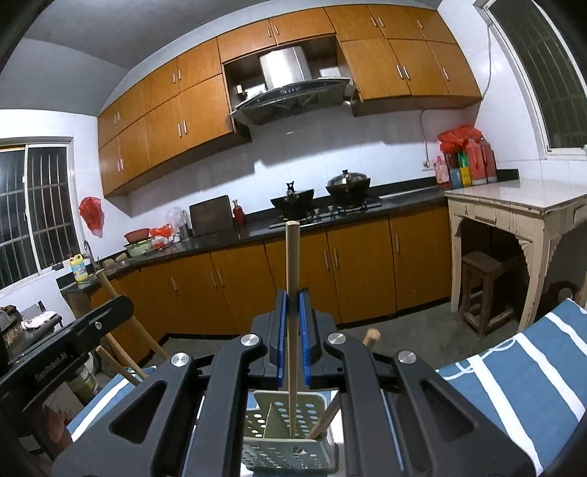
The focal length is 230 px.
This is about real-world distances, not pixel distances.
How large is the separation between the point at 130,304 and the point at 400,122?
2036 mm

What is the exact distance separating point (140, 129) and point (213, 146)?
0.772 metres

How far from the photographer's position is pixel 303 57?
50.46 inches

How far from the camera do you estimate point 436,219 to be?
1170 millimetres

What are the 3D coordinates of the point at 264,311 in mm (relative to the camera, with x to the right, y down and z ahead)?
(-192, 494, 1469)

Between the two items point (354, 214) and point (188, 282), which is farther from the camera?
point (188, 282)

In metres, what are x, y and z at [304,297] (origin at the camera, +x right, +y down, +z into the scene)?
(0.006, 0.030, 0.110)

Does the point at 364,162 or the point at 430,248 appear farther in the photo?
the point at 364,162

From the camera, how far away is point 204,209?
1.920 meters

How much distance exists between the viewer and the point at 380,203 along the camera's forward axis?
1406mm

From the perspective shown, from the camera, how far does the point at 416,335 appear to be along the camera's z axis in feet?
3.746

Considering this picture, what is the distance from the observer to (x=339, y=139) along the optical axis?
1.679 meters

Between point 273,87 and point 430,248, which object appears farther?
point 273,87

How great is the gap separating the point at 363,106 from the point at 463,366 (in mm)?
1649

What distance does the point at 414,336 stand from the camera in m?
1.135

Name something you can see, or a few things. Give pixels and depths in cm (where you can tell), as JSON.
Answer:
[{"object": "thicker stick", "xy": [328, 415], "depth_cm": 12.5}, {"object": "white side table", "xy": [521, 206]}]

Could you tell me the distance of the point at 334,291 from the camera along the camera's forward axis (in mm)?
1373

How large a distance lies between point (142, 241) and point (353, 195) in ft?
6.341
